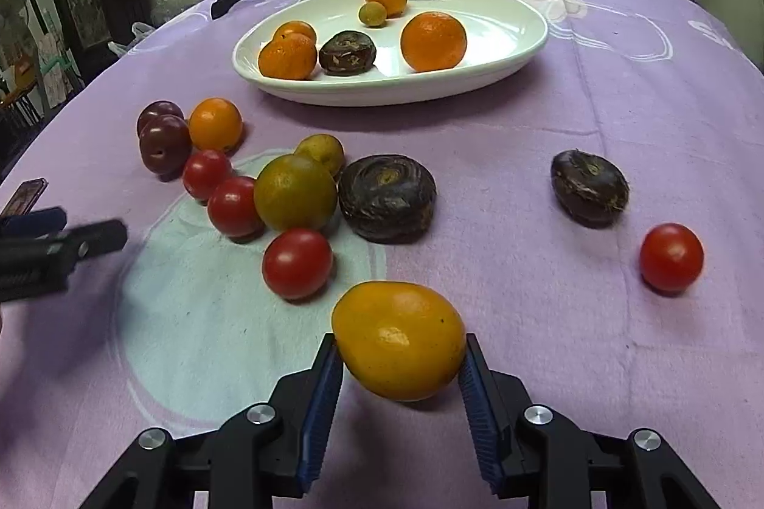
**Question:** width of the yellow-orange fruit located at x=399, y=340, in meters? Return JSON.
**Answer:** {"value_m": 0.038}

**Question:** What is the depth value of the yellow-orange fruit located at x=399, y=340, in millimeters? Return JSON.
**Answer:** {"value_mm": 99}

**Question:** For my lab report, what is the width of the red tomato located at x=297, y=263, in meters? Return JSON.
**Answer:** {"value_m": 0.031}

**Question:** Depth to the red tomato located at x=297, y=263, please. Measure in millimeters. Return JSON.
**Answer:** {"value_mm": 141}

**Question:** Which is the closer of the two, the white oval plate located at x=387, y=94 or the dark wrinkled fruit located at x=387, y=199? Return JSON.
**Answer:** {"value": "dark wrinkled fruit"}

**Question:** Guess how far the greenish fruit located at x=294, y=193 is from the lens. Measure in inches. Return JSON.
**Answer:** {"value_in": 5.9}

